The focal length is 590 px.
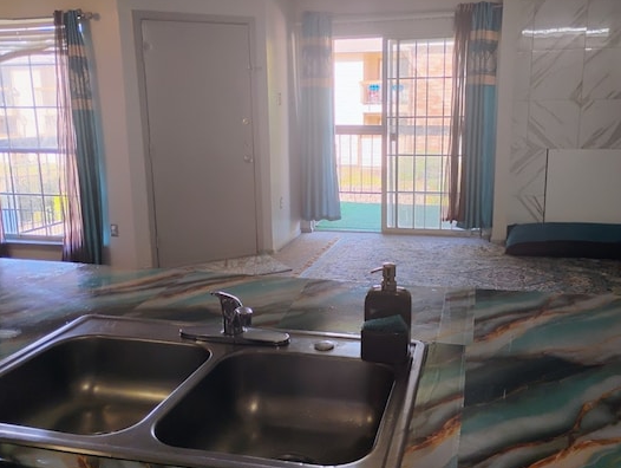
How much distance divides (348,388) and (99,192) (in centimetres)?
385

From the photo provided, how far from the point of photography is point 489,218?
5.40 m

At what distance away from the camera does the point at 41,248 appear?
4.89 metres

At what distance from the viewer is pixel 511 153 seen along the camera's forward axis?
5210mm

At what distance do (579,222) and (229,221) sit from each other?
3053mm

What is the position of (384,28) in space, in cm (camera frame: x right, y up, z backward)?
(67, 187, -537)

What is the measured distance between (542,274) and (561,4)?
2.35 metres

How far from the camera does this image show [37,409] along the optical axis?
4.10 feet

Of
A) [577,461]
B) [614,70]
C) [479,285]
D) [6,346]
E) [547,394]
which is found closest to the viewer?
[577,461]

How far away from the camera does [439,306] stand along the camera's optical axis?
148cm

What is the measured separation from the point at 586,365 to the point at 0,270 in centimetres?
166

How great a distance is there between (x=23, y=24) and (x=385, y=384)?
14.6 feet

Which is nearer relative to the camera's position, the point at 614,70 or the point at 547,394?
the point at 547,394

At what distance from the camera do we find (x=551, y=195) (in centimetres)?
521

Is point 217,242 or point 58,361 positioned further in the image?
point 217,242

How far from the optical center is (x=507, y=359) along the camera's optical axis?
1.15 metres

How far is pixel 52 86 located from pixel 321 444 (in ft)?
14.1

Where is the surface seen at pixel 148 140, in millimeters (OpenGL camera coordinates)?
(-1242, 719, -4545)

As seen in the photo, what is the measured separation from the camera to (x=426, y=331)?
1314 mm

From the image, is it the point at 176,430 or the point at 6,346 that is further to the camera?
the point at 6,346

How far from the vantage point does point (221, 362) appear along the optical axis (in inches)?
46.8

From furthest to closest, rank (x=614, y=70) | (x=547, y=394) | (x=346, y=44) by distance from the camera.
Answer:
(x=346, y=44) → (x=614, y=70) → (x=547, y=394)

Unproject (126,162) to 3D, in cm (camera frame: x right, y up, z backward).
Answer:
(-139, 54, -450)
